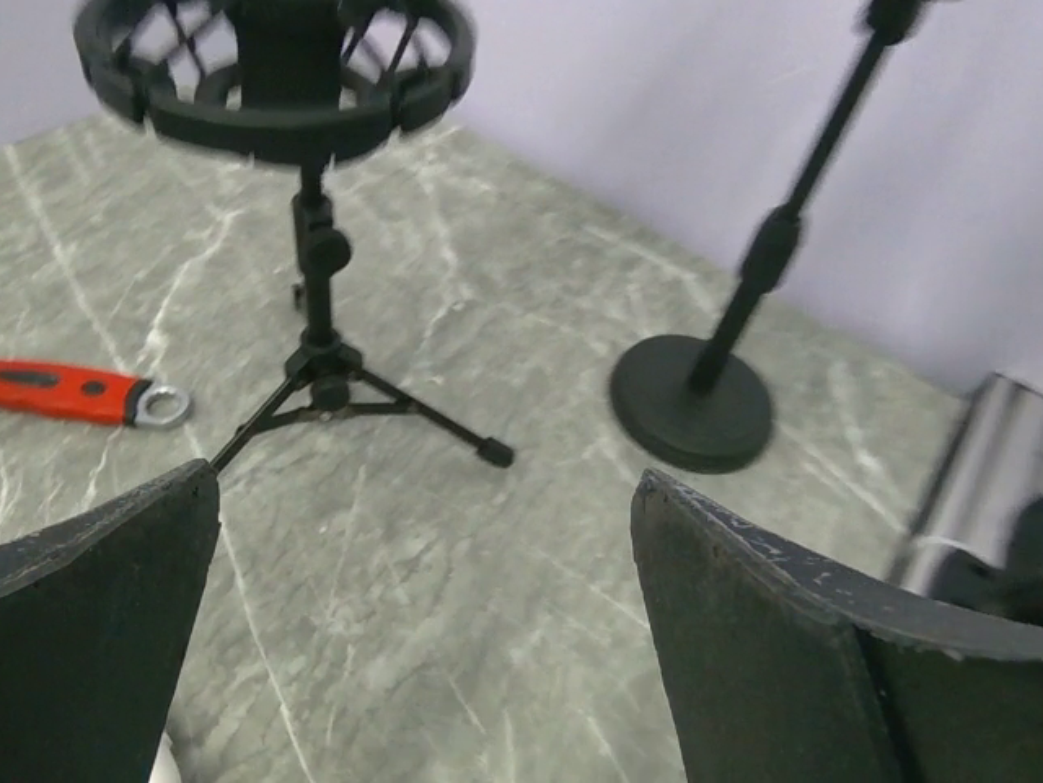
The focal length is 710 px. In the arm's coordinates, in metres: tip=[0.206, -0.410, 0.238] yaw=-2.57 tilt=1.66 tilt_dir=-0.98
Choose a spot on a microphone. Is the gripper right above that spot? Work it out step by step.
Microphone: at (289, 31)
Spot straight below the gripper: (378, 782)
Error right in the image ≈ -0.056 m
Error up in the image ≈ 0.163 m
Image right, in the arm's axes = (cos(yaw), sin(yaw)) = (cos(-2.57), sin(-2.57)) = (-0.841, -0.541)
Image up, in the arm's axes = (-sin(yaw), cos(yaw)) = (0.541, -0.841)
Move = error right · image right + error up · image up = -0.056 · (-0.841, -0.541) + 0.163 · (0.541, -0.841) = (0.135, -0.107) m
Target = tip + move = (0.206, -0.410) + (0.135, -0.107) = (0.341, -0.517) m
Distance to move = √(0.135² + (-0.107)²) = 0.172 m
Lined up (within 0.02 m)? 0.172 ≥ 0.02, so no
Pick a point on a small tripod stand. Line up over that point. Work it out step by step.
Small tripod stand: at (323, 366)
Spot straight below the gripper: (378, 782)
Error right in the image ≈ -0.048 m
Error up in the image ≈ 0.181 m
Image right, in the arm's axes = (cos(yaw), sin(yaw)) = (cos(-2.57), sin(-2.57)) = (-0.841, -0.541)
Image up, in the arm's axes = (-sin(yaw), cos(yaw)) = (0.541, -0.841)
Move = error right · image right + error up · image up = -0.048 · (-0.841, -0.541) + 0.181 · (0.541, -0.841) = (0.138, -0.126) m
Target = tip + move = (0.206, -0.410) + (0.138, -0.126) = (0.344, -0.536) m
Distance to move = √(0.138² + (-0.126)²) = 0.187 m
Lined up before the move (within 0.02 m)? 0.187 ≥ 0.02, so no
